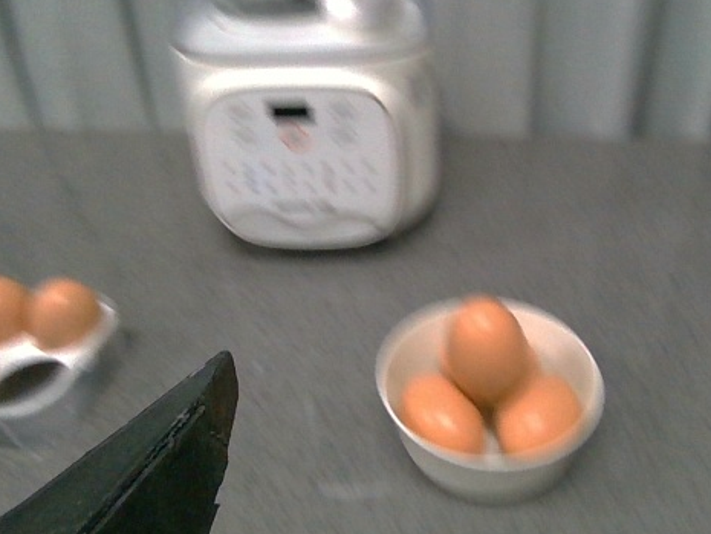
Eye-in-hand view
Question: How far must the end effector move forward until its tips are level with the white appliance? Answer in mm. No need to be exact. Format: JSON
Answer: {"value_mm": 336}

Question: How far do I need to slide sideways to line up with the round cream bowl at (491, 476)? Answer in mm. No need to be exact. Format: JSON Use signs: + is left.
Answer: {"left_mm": -24}

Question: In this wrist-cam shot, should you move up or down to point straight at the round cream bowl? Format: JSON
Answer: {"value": "down"}

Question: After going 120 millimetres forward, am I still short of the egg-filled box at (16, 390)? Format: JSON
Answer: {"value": true}

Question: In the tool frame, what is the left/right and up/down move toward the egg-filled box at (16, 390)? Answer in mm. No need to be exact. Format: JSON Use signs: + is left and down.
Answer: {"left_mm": 243, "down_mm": 182}

